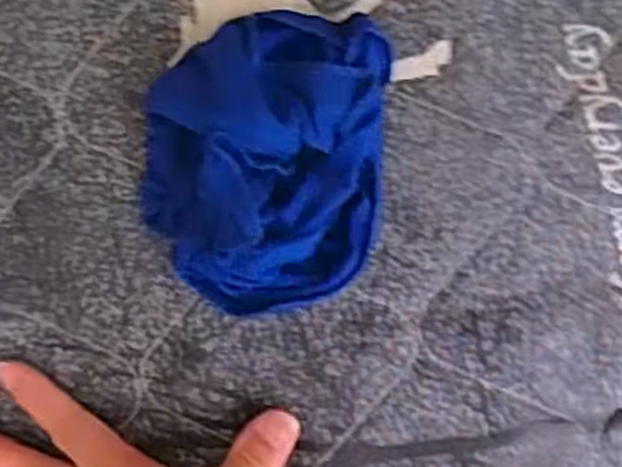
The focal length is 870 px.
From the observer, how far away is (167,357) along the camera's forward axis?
478 mm

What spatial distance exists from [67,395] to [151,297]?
0.071 meters

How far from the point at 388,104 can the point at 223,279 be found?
12.1 centimetres

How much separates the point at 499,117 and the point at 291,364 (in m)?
0.168

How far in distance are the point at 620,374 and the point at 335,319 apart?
0.480ft

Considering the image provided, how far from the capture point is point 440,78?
1.434 ft

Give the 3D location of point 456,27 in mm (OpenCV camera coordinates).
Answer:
(72, -103, 431)

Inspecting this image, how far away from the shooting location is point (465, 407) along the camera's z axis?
469 millimetres

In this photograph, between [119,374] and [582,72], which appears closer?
[582,72]

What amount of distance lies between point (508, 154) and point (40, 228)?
0.816 feet

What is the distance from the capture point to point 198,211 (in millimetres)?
430

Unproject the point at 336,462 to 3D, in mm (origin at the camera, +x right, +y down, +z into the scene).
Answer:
(13, 121, 478)

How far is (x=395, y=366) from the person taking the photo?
46.7 centimetres

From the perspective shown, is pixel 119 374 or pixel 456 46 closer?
pixel 456 46

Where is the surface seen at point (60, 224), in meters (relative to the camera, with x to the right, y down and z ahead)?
(-0.135, -0.005, 0.464)

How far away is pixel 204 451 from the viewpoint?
486 mm

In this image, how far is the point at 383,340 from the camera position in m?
0.466

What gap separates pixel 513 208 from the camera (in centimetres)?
44.9

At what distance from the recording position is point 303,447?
1.561 feet

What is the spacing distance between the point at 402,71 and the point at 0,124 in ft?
0.703
